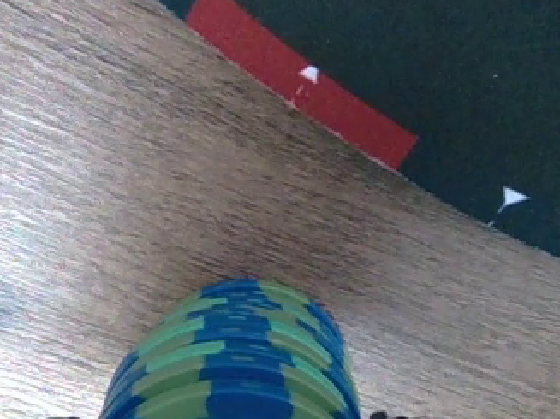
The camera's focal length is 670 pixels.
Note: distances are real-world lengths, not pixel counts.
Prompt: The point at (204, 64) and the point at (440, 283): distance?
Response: 0.059m.

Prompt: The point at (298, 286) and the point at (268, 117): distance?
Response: 0.032m.

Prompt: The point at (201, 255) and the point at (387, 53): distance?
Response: 0.048m.

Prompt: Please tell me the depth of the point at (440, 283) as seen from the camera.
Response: 0.128m.

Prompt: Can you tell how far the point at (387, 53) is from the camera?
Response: 0.113m.

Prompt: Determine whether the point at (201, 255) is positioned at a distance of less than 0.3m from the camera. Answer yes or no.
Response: Yes.

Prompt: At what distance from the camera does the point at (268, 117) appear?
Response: 0.116m.

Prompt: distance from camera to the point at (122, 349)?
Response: 0.125m.

